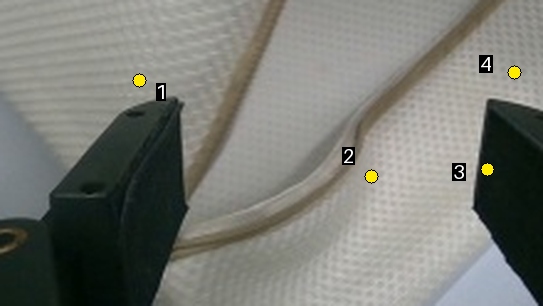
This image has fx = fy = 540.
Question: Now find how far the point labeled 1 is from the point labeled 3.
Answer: Around 0.099 meters.

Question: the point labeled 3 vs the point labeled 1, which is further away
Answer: The point labeled 1.

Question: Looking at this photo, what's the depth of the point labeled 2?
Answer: Around 0.210 meters.

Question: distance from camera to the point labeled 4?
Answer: Around 0.222 meters.

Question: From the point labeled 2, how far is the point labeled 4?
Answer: Around 0.078 meters.

